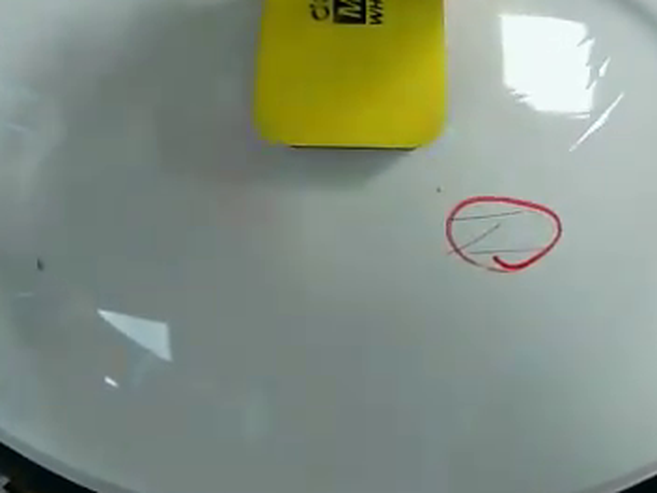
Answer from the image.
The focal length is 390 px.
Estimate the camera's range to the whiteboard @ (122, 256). around 0.137 m
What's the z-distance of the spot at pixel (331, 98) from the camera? around 0.085 m
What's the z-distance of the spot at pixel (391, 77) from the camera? around 0.083 m
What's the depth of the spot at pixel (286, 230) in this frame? around 0.129 m
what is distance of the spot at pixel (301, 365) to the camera around 0.138 m
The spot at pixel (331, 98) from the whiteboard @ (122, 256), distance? around 0.103 m
